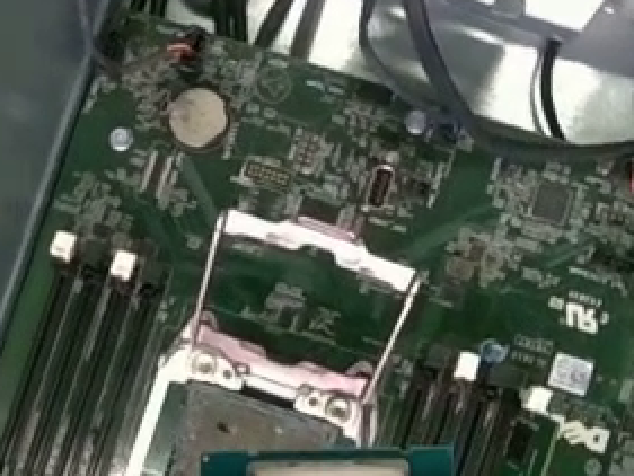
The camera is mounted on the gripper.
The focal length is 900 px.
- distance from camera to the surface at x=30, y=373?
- 29.7 cm from the camera.
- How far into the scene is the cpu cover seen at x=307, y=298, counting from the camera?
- Around 30.3 cm.
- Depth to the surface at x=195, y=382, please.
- I'd estimate 29.8 cm.
